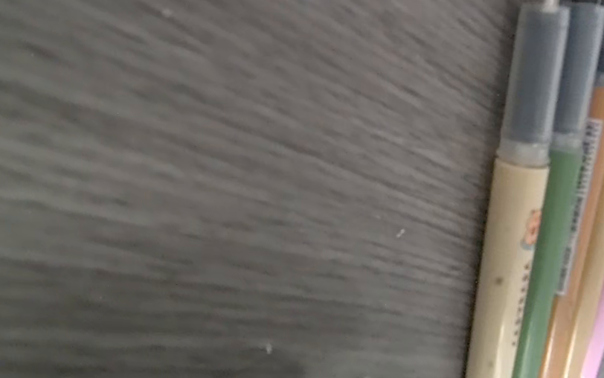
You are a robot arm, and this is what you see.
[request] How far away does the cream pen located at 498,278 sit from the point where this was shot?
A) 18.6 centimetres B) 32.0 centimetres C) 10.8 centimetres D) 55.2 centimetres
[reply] C
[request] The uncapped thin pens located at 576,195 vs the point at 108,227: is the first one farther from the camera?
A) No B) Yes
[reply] B
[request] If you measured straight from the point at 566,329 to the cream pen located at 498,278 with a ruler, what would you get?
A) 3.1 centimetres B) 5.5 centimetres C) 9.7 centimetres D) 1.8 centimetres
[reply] A
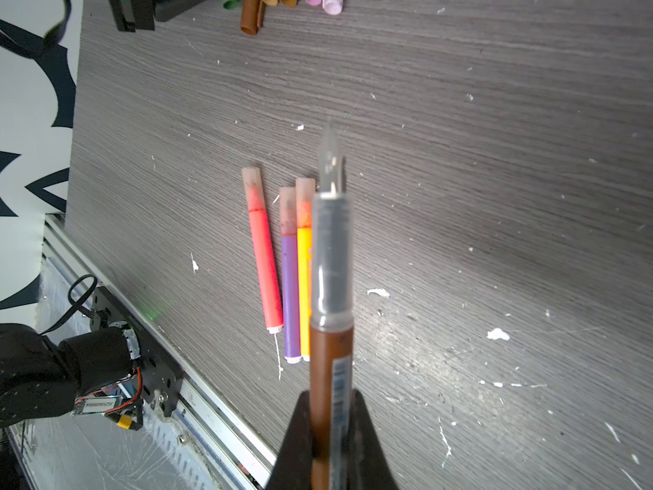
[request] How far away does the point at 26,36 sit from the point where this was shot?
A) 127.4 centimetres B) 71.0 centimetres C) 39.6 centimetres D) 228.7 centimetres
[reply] C
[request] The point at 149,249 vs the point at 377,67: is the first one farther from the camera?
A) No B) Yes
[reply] B
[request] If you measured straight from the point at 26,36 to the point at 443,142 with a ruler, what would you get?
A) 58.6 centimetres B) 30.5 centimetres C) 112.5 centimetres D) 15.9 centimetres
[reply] A
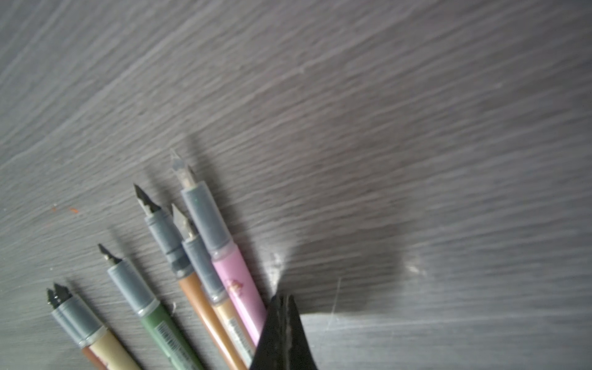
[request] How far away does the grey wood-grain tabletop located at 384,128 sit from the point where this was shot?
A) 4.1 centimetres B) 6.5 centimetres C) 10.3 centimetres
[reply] B
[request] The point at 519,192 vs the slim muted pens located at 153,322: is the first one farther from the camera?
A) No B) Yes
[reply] A
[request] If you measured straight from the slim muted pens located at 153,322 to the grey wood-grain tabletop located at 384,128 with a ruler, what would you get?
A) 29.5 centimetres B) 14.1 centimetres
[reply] B
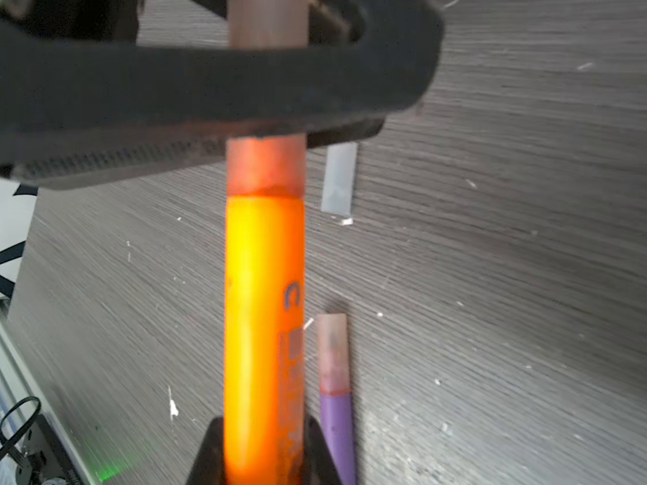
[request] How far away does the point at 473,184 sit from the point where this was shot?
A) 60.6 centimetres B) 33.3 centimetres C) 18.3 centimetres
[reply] C
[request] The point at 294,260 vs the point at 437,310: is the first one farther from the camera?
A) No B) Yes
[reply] A
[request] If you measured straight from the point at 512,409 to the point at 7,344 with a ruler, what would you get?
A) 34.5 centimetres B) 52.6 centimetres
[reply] B
